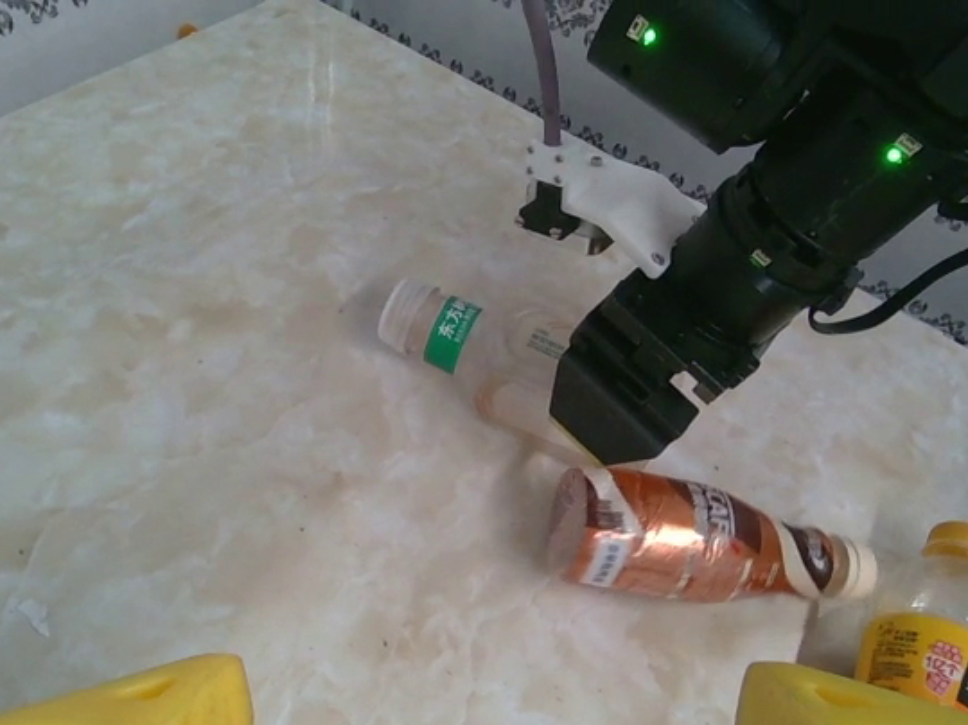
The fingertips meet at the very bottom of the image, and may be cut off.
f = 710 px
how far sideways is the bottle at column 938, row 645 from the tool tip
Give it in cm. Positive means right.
+19.8
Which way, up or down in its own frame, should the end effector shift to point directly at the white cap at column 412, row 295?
down
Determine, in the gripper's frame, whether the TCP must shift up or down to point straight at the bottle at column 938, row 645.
down
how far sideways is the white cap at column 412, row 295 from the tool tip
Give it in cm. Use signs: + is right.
-4.6
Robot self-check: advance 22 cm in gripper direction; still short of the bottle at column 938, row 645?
no
